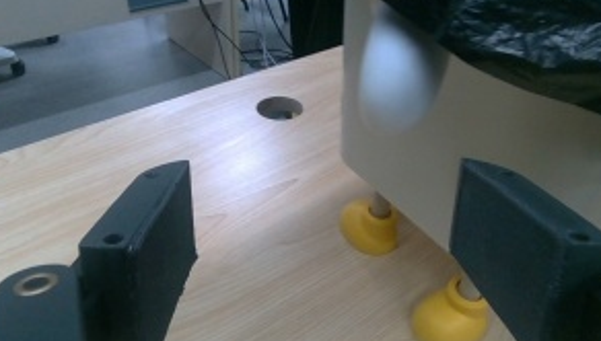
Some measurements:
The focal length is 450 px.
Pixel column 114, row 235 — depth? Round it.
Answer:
7 cm
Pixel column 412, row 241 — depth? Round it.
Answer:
33 cm
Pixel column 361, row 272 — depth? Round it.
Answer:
30 cm
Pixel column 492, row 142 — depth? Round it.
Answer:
18 cm
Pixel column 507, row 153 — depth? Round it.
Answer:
18 cm
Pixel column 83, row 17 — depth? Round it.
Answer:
131 cm
